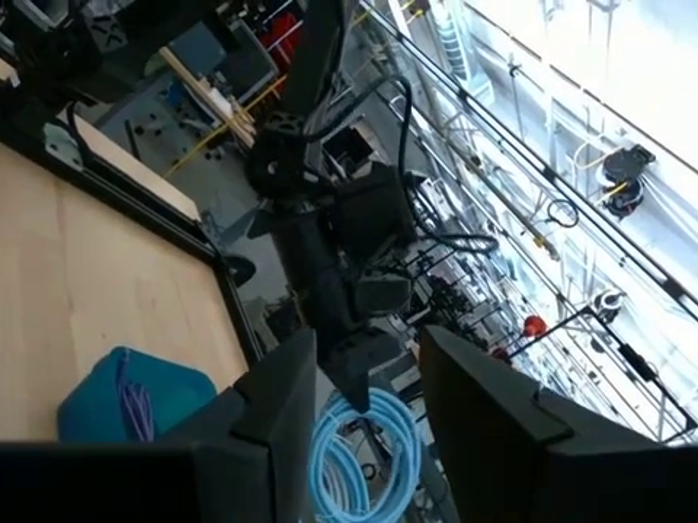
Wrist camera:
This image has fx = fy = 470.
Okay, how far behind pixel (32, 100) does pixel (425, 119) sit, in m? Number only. 4.77
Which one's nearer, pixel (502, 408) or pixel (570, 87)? pixel (502, 408)
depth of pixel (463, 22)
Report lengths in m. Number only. 4.93
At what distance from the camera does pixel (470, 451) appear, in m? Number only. 0.08
